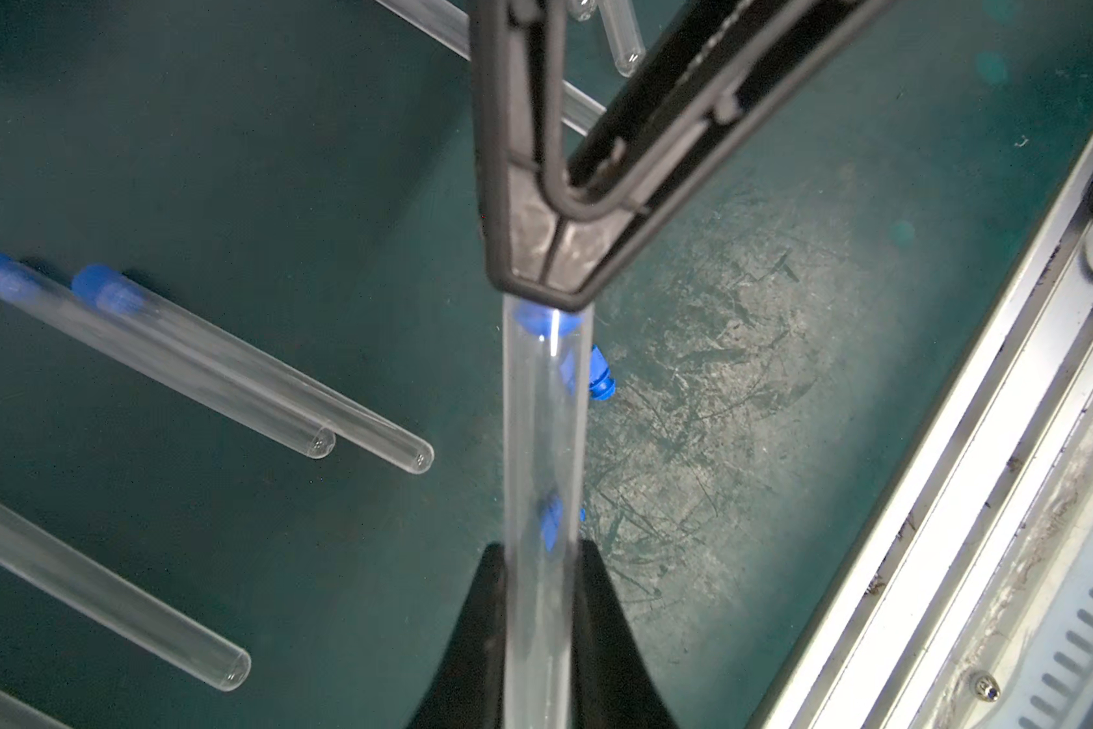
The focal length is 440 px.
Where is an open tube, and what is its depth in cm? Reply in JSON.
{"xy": [85, 585], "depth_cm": 18.2}
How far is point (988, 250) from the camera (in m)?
0.21
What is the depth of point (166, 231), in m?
0.18
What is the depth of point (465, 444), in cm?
19.1
